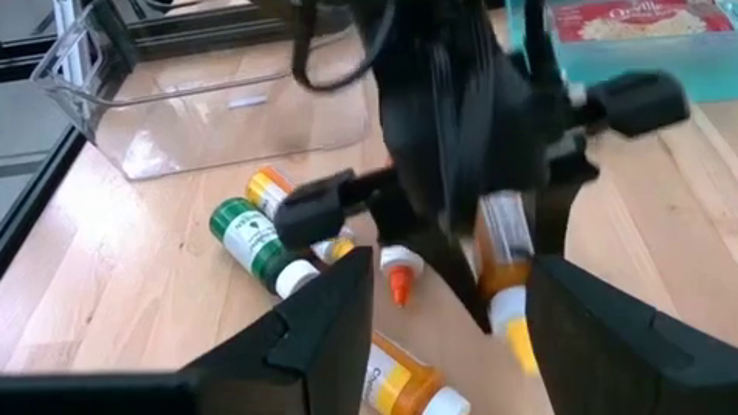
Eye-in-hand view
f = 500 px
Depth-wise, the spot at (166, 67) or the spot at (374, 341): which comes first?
spot at (374, 341)

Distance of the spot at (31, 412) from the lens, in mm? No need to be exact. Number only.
37

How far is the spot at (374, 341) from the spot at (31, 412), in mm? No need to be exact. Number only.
245

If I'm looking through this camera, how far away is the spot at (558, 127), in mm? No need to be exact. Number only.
154

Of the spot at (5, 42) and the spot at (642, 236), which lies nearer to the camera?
spot at (642, 236)

